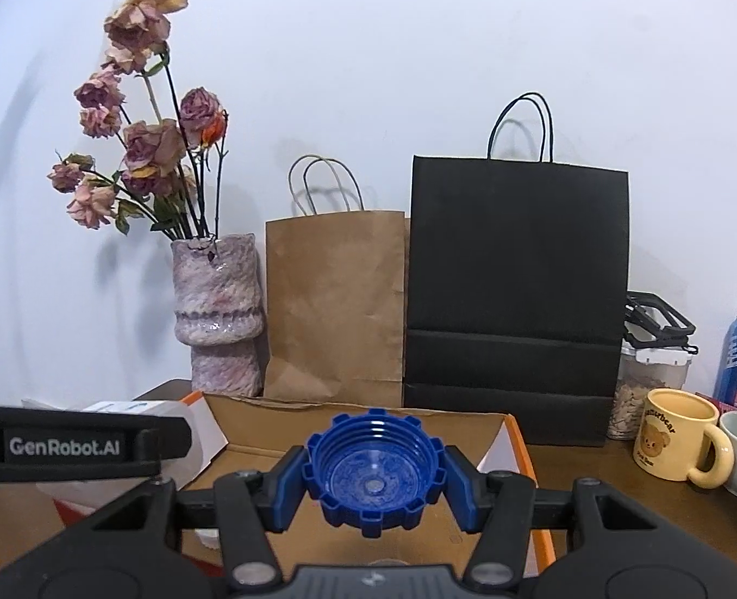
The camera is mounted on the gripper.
From the look of it, the spot at pixel (311, 348) is 0.538 m from the camera.
The 3D distance between the spot at pixel (276, 377) and the spot at pixel (578, 48) comes to 0.665 m.
From the viewpoint of this photo, the spot at pixel (276, 377) is 0.562 m away.
Relative to the camera, the spot at pixel (695, 310) sits at a depth of 0.460 m.
The distance from the camera to the spot at pixel (133, 187) is 0.427 m.
